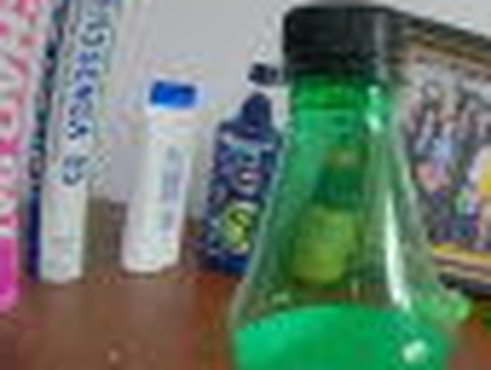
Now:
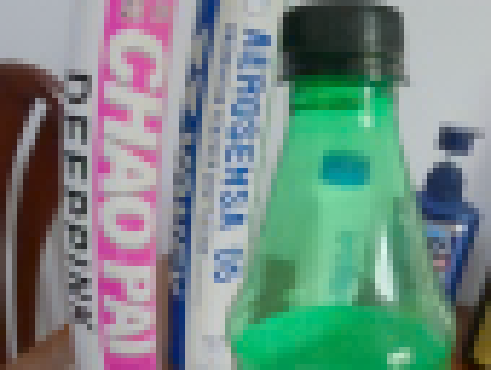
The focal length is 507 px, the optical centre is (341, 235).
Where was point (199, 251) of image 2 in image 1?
[52, 158]
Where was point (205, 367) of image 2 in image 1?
[56, 267]
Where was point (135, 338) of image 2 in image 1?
out of view
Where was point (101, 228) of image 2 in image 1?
out of view
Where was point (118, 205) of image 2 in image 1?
out of view
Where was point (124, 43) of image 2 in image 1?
out of view
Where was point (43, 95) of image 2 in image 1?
out of view
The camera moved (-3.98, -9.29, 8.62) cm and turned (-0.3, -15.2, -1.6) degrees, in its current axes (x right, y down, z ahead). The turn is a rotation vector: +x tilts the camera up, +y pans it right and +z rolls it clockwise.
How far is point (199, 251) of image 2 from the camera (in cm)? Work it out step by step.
Match in image 1: (52, 158)
Lens distortion: too large to triangulate
Depth by eye ≈ 38.3 cm
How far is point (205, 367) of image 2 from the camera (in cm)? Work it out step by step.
Match in image 1: (56, 267)
Lens distortion: too large to triangulate
Depth by eye ≈ 42.9 cm
